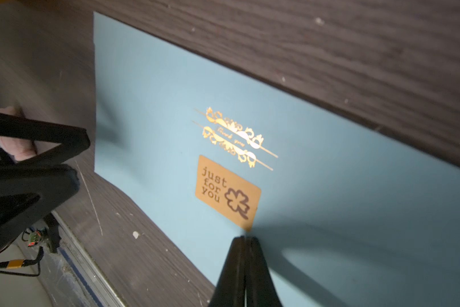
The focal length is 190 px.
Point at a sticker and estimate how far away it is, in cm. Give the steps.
Position in the image: (224, 191)
Edge pixels: (197, 176), (256, 211)
Apparent size = √((256 - 197)² + (211 - 176)²) = 69 px
Real size ≈ 3.4 cm
Depth = focal length × real size / apparent size = 190 × 3.4 / 69 = 9.4 cm
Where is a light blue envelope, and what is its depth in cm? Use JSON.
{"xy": [380, 226], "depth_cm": 6.1}
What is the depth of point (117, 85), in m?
0.113
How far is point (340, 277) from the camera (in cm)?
7.2
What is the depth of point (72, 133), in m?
0.140
